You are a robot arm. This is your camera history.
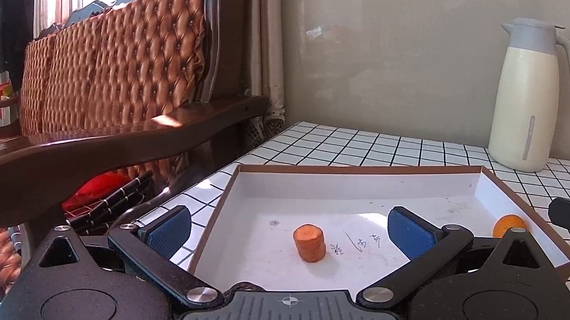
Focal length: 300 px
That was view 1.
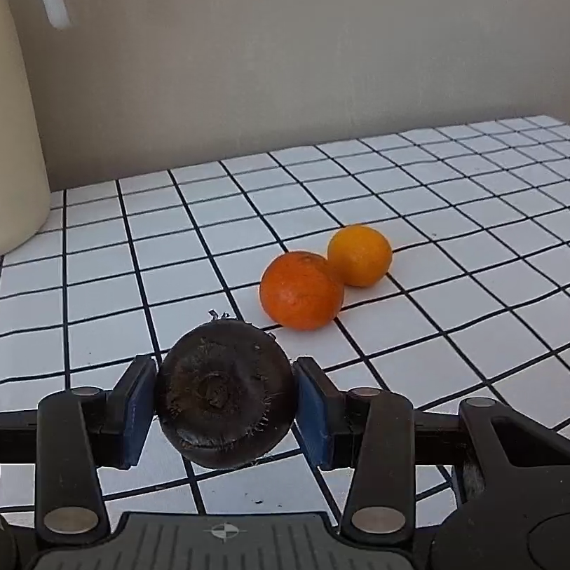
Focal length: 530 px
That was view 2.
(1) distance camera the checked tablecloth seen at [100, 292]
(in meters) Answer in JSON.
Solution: {"estimate_m": 0.311}
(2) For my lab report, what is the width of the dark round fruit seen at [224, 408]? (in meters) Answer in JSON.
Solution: {"estimate_m": 0.038}
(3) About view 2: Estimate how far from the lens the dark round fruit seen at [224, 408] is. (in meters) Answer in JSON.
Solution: {"estimate_m": 0.131}
